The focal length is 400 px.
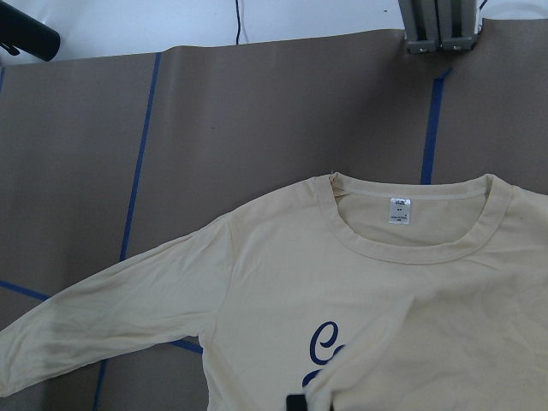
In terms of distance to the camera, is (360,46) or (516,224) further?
(360,46)

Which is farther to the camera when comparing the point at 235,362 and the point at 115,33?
the point at 115,33

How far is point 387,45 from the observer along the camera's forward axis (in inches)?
17.50

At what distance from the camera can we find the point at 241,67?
528 mm

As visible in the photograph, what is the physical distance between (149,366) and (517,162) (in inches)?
19.51

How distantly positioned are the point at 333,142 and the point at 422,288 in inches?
7.30

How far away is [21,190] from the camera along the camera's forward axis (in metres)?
0.694

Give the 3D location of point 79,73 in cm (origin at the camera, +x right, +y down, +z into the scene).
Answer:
(-33.3, -22.3, 67.3)

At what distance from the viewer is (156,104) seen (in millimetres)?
585

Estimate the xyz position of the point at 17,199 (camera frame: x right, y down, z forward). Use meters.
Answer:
(-0.454, -0.009, 0.697)

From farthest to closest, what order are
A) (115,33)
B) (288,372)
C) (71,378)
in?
(115,33) > (71,378) > (288,372)

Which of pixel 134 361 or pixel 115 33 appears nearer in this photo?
pixel 134 361

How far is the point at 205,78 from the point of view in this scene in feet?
1.809

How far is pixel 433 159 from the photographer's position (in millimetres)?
408

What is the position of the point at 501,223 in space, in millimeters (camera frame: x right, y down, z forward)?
(213, 19, 372)

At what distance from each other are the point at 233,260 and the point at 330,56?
275 mm

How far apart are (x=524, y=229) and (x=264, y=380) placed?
1.028 feet

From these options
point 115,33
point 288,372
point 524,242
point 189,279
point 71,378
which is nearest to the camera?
point 524,242

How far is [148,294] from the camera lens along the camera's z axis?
0.540 m

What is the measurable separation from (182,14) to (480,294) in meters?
0.665

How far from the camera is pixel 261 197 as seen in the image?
0.481m

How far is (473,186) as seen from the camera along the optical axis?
0.388m

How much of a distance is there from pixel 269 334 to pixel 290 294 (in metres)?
0.052
